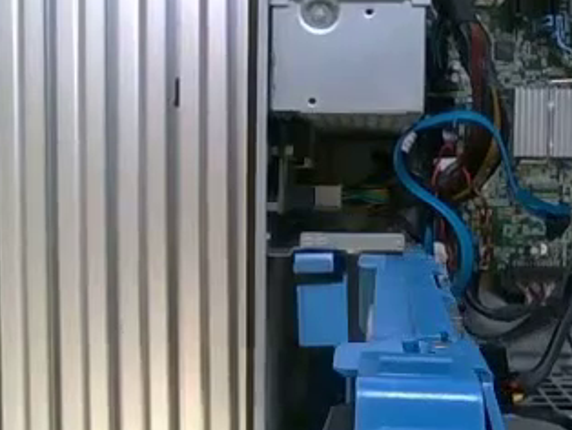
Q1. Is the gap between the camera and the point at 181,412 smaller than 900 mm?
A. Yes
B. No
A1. A. Yes

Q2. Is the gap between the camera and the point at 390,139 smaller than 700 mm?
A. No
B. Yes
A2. B. Yes

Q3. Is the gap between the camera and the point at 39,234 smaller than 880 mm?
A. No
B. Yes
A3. B. Yes

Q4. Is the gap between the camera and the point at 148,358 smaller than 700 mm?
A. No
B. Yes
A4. B. Yes

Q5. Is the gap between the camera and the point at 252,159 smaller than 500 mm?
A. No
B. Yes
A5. B. Yes

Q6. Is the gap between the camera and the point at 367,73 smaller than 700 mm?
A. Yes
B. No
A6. A. Yes

